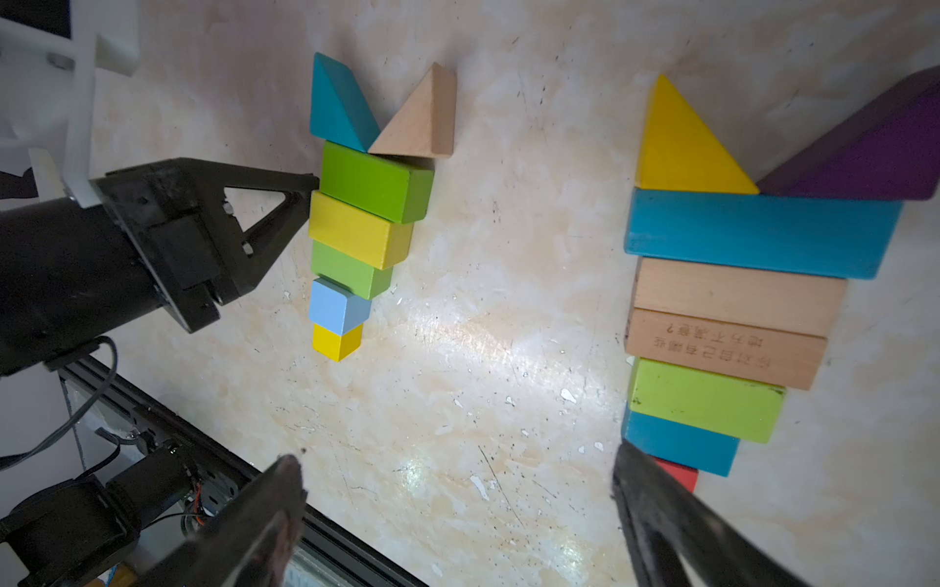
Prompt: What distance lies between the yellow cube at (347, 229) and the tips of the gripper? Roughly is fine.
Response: I estimate 15 centimeters.

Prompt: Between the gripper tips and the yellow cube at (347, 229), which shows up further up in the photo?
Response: The yellow cube at (347, 229) is further up in the photo.

